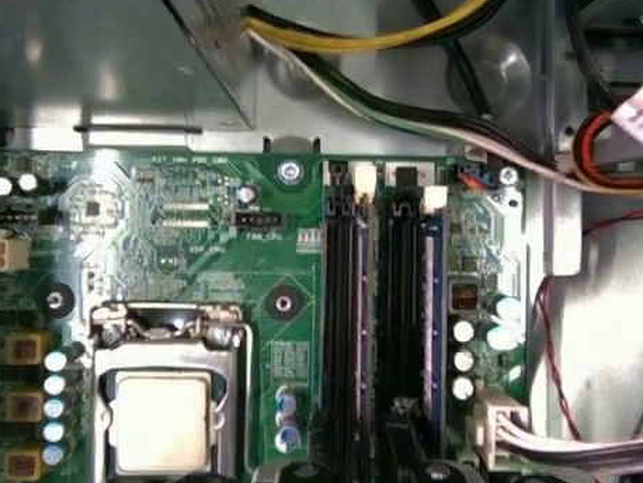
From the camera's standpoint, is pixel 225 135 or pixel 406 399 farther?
pixel 225 135

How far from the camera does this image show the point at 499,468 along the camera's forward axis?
16.4cm

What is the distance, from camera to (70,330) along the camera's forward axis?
0.184m

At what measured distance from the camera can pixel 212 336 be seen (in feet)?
0.603

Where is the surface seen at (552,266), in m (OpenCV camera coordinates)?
(0.079, 0.008, 0.191)

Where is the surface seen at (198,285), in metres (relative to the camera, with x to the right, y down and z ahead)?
(-0.041, 0.014, 0.185)

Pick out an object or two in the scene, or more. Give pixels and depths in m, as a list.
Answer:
- ram [431,292]: 0.168 m

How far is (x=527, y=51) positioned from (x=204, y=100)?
119 mm

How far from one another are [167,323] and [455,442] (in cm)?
10.0

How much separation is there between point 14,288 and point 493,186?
161 millimetres

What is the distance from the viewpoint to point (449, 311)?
0.178 metres

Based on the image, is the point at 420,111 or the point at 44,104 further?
the point at 420,111

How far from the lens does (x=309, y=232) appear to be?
0.607 feet

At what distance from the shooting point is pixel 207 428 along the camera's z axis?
0.593ft

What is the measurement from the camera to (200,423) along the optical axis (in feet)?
0.593

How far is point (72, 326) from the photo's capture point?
0.184 meters

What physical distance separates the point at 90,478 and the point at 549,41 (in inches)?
8.39
